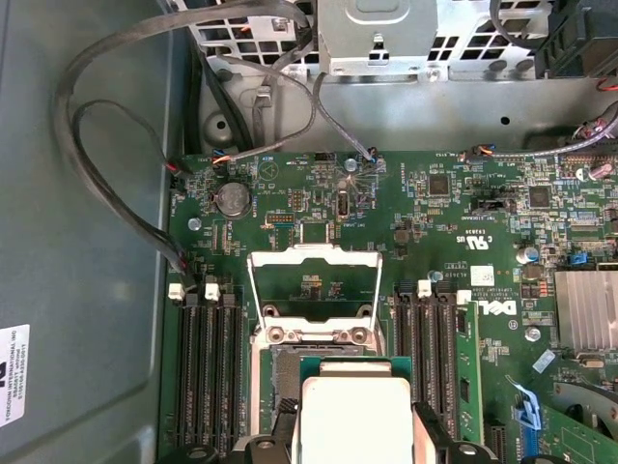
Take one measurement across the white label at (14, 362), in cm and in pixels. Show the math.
Actual size ≈ 3.0 cm
Edges: (14, 327), (14, 420)
Size in pixels = 420 − 327 = 93 px
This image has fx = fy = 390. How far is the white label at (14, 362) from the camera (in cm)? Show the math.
Distance = focal length × actual size / size in pixels = 390 × 3.0 / 93 = 12.6 cm
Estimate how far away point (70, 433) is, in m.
0.147
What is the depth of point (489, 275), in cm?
21.8
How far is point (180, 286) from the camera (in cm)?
20.8
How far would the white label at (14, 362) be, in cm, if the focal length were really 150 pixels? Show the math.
Distance = focal length × actual size / size in pixels = 150 × 3.0 / 93 = 4.8 cm
